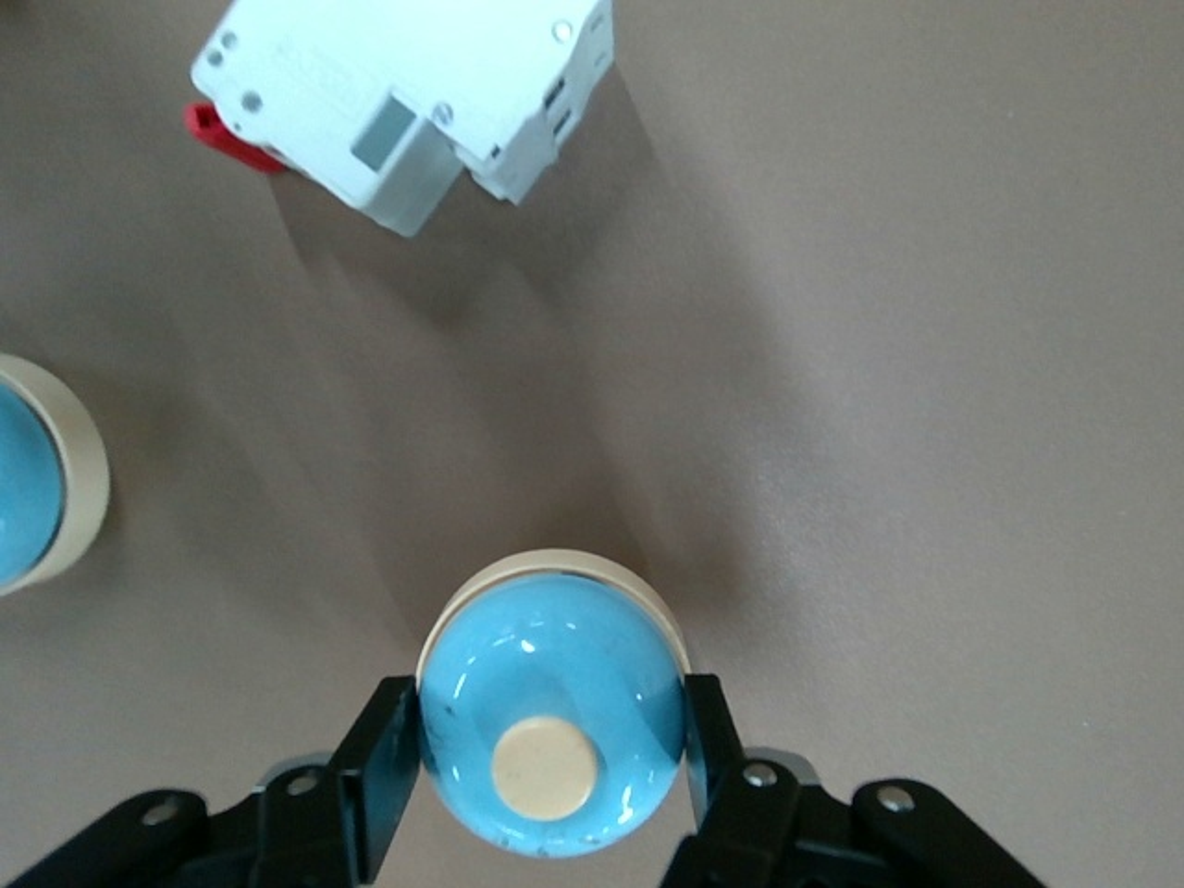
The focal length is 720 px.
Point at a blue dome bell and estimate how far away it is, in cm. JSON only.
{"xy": [552, 713], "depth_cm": 13.6}
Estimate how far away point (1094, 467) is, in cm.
17.7
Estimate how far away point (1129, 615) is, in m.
0.181
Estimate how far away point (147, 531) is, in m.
0.190
